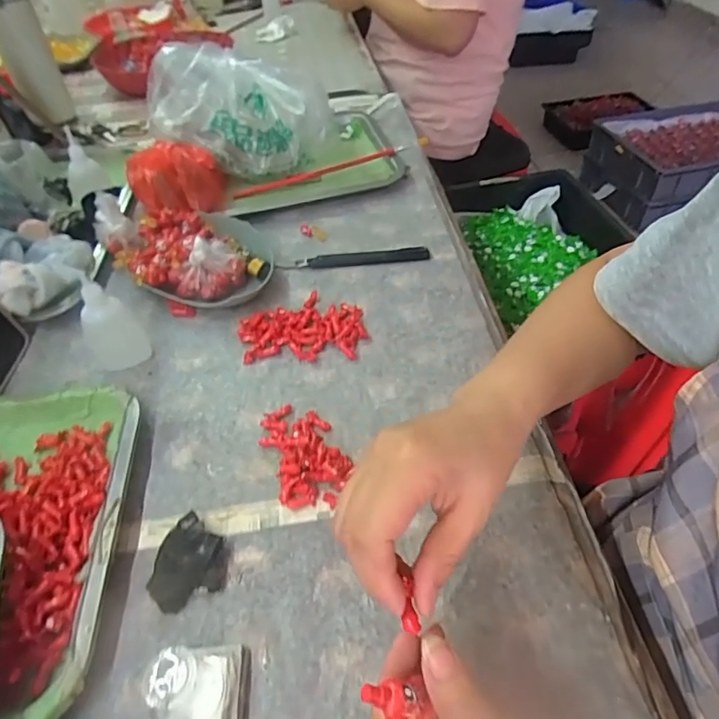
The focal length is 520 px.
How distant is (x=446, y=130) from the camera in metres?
1.09

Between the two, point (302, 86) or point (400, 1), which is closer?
point (302, 86)

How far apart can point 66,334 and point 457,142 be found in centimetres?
90.3

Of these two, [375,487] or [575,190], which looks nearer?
[375,487]

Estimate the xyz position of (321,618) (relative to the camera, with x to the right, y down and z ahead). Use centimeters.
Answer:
(-2.3, 15.6, 31.3)

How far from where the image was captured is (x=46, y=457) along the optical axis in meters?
0.40

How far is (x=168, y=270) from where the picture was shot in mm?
503

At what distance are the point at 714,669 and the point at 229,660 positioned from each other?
0.828ft

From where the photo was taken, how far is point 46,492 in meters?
0.36

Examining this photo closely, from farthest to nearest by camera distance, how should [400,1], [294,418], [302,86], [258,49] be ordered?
[258,49], [400,1], [302,86], [294,418]

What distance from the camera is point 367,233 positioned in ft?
1.88

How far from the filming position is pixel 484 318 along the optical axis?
1.564 feet

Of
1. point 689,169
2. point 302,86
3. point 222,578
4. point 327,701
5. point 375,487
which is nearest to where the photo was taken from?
point 375,487

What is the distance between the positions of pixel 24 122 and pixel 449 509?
800mm

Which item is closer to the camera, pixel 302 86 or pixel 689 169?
pixel 302 86

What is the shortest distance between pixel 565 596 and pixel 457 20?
0.90 meters

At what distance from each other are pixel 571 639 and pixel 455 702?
0.409 feet

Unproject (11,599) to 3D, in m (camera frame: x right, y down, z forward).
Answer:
(-0.212, 0.146, 0.318)

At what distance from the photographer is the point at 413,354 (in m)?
0.45

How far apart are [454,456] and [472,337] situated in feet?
0.80

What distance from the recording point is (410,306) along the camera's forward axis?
1.611 feet

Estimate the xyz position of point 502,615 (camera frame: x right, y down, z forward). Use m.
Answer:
(0.085, 0.152, 0.306)

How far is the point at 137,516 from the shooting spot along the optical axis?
367 mm
